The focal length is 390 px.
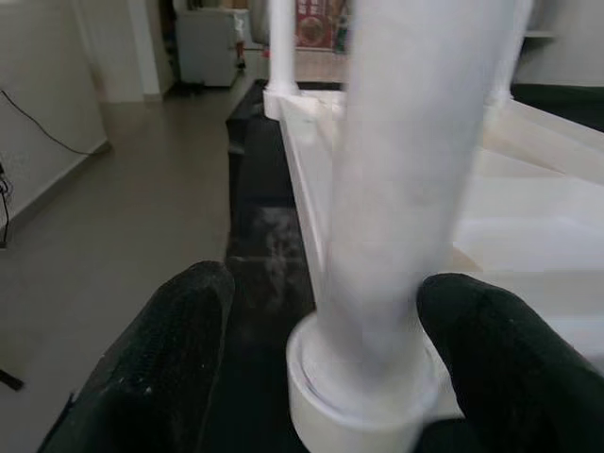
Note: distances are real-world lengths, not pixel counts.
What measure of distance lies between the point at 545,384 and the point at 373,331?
5.0 cm

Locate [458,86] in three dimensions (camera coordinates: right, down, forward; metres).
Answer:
(0.031, -0.029, 0.078)

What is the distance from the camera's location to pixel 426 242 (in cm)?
9.6

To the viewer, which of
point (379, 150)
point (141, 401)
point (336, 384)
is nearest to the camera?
point (141, 401)

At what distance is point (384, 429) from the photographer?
11.7cm

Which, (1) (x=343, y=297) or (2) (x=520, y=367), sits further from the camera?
(1) (x=343, y=297)

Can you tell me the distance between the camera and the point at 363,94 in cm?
8.6

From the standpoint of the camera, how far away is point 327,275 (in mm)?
113

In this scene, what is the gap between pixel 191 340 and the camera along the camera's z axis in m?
0.071

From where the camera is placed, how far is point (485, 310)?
0.075m

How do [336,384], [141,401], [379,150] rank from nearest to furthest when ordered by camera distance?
[141,401] < [379,150] < [336,384]

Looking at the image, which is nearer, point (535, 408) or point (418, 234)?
point (535, 408)

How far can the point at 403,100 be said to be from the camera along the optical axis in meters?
0.081

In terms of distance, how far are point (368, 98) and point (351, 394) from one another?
8.7 cm

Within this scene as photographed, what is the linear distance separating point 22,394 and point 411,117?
105.6 cm

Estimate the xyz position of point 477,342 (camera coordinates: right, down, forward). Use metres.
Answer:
(0.033, 0.022, 0.075)

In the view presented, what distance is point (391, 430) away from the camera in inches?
4.64

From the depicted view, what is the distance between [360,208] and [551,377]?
0.051 metres

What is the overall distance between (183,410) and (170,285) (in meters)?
0.027

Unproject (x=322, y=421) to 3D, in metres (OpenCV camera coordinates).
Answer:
(0.005, 0.062, 0.122)

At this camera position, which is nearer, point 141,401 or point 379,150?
point 141,401

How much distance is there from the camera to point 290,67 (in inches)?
23.51
